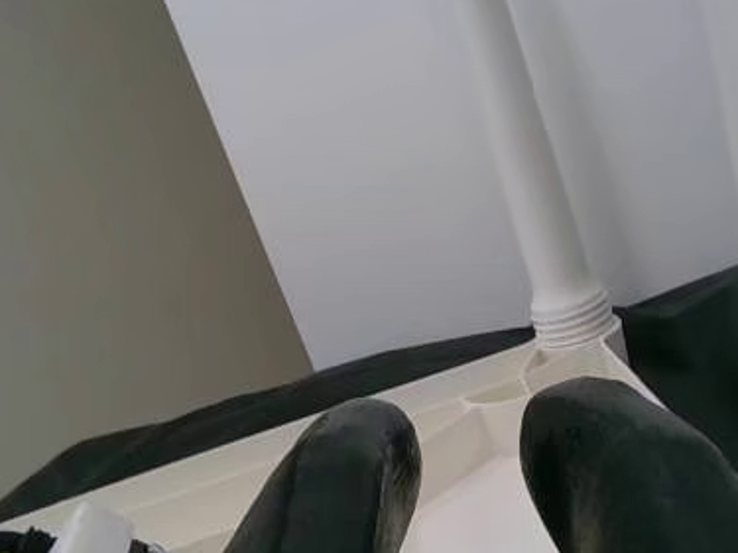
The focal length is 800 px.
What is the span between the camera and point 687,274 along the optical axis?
1.909 ft

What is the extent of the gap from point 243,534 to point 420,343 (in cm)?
62.3

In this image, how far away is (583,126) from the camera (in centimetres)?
58.6

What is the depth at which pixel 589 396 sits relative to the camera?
89 mm

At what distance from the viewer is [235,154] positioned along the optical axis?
2.366 feet

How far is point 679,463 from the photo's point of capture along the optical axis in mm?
70

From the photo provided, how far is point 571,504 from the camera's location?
0.255 ft

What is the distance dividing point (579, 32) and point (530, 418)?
530 mm

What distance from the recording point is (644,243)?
0.59 meters

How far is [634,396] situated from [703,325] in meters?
0.46

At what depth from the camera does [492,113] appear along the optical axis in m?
0.43

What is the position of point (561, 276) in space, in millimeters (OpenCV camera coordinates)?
(105, 0, 431)

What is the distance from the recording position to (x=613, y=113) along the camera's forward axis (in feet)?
1.89

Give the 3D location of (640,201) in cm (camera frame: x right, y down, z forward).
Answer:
(20.0, -5.5, 58.3)

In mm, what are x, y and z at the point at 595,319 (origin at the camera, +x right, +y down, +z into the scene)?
(126, 24, 436)
